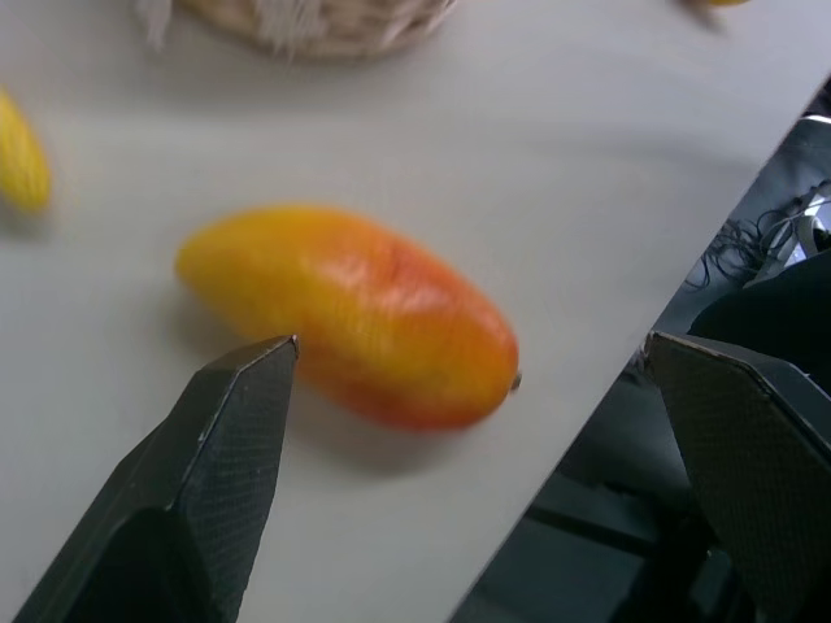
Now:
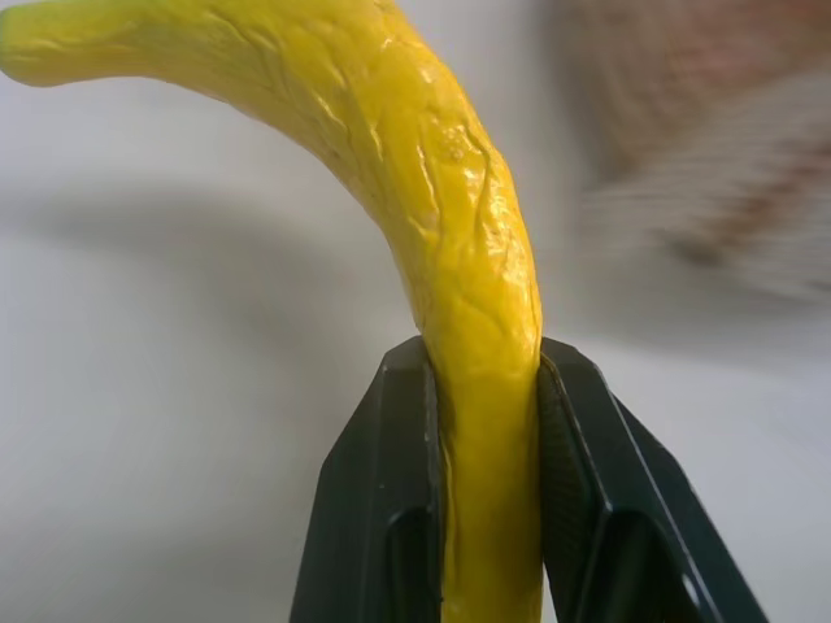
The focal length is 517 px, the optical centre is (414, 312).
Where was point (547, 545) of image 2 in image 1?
on the gripper
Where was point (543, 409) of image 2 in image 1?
on the gripper
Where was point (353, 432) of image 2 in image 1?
on the gripper
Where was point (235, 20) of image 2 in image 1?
out of view
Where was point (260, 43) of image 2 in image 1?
out of view
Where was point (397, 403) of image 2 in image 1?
on the gripper
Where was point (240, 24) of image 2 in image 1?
out of view
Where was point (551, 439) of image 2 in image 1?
on the gripper
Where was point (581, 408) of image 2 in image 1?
on the gripper
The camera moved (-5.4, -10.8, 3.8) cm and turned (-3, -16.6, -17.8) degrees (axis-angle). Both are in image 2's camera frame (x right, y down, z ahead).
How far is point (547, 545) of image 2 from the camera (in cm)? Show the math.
In image 1: it moves with the camera, so can't triangulate
Depth ≈ 7.1 cm
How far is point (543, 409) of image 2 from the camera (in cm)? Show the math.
In image 1: it moves with the camera, so can't triangulate
Depth ≈ 7.3 cm
